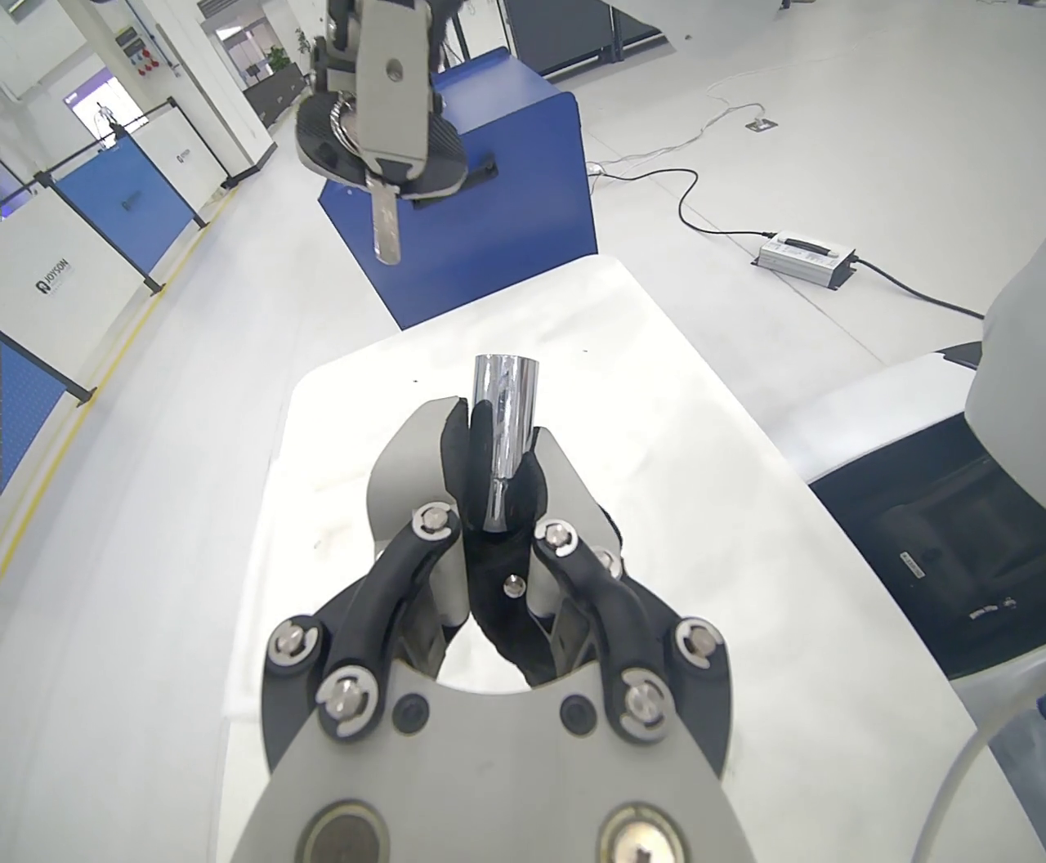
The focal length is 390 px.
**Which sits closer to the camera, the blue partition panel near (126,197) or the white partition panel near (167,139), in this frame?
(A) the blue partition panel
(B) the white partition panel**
A

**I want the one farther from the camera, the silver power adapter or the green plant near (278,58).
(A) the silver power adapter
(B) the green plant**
B

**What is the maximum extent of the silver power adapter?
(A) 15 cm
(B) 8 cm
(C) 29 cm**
C

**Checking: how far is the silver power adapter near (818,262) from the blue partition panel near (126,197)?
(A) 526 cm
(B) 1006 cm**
A

